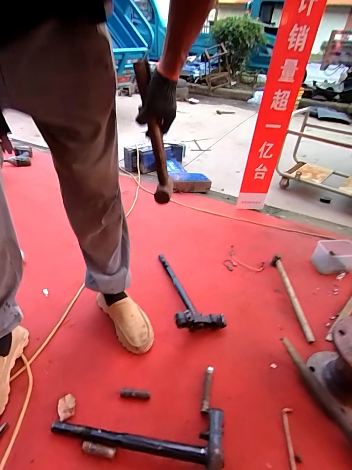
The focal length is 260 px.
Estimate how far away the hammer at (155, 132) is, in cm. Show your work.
Edge pixels: (143, 60), (165, 204)
Actual size across the view: about 36.6 cm
Size in pixels = sqrt((165 - 143)^2 + (204 - 60)^2) = 146 px
Depth = focal length * actual size / size in pixels = 260 * 36.6 / 146 = 65.2 cm
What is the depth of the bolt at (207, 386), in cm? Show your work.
Edge pixels: (210, 365), (204, 413)
Actual size across the view: about 12.9 cm
Size in pixels = sqrt((210 - 204)^2 + (413 - 365)^2) = 48 px
Depth = focal length * actual size / size in pixels = 260 * 12.9 / 48 = 69.9 cm
